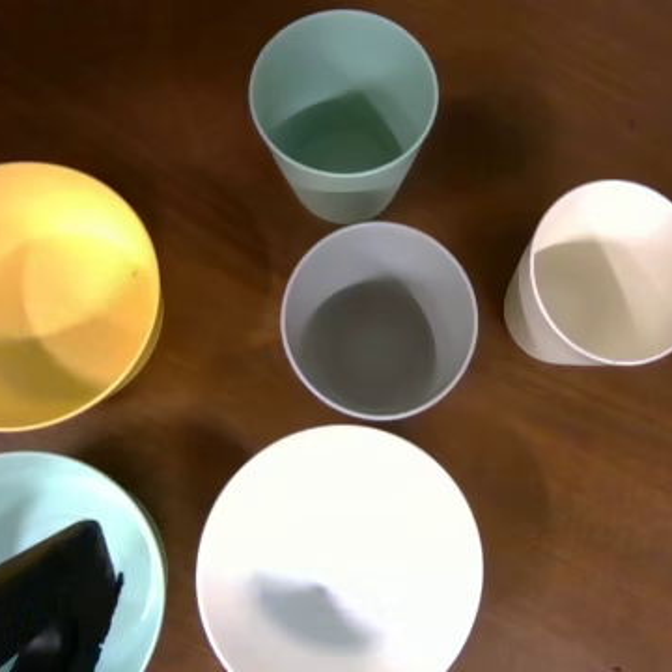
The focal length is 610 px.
**Measuring x from the photo's centre, increasing to the left, is the yellow bowl at (x=15, y=308)'s horizontal error negative or positive?**
Positive.

**Which side edge of the frame is the yellow bowl at (x=15, y=308) farthest from: right or left?**
Right.

